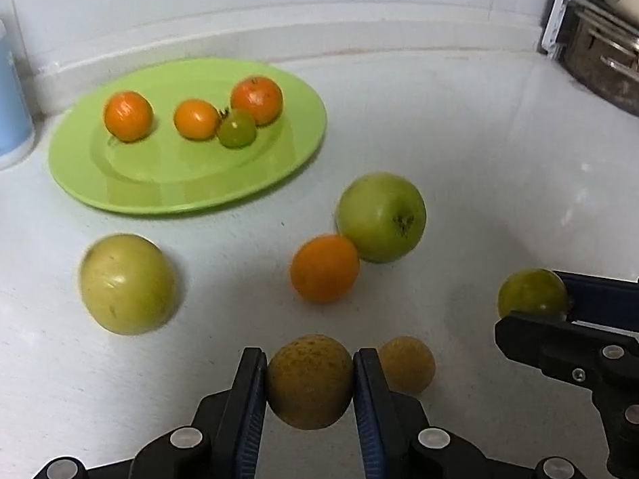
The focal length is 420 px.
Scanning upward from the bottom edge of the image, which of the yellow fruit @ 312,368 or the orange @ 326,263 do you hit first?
the yellow fruit
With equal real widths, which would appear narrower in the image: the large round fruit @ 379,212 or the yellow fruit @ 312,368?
the large round fruit
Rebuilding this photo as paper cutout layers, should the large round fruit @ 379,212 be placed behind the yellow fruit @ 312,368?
yes
